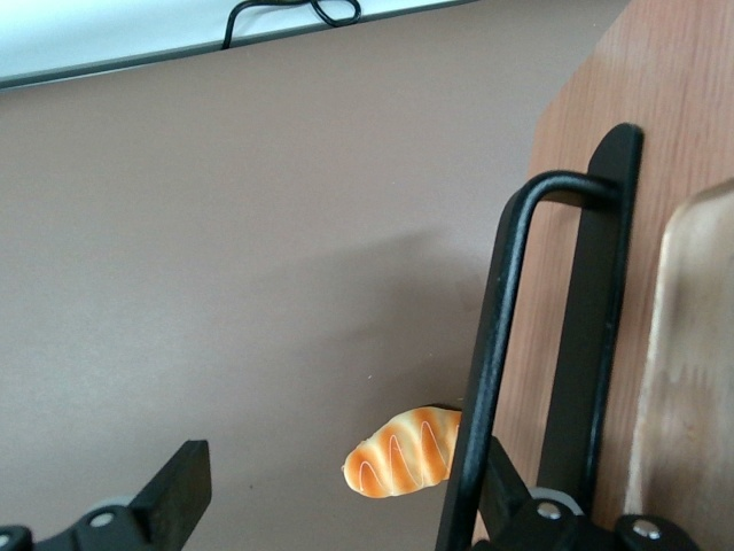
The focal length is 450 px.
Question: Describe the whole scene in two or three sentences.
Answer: A greyish-brown surface fills most of the view, with a striped bread-like item resting on it near the bottom. On the right, a black handle is mounted on a wood-grain panel, next to a paler wooden piece with a rounded corner. Black gripper parts show along the bottom edge, and a dark cable loops over a bright area at the top.

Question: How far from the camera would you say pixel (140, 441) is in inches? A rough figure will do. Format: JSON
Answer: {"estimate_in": 15}

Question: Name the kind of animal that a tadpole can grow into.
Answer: A frog or toad

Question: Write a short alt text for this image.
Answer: Bread-like item beside a black handle on a wood-grain panel, seen from a gripper camera.

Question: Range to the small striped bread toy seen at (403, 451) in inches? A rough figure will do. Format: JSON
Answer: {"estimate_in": 14}

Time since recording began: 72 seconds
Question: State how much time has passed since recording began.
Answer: 72 seconds have passed since recording began.

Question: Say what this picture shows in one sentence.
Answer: A small bread-shaped item with orange-brown stripes lies on a plain greyish-brown surface, partly behind a black bar handle attached to a wood-grain panel.

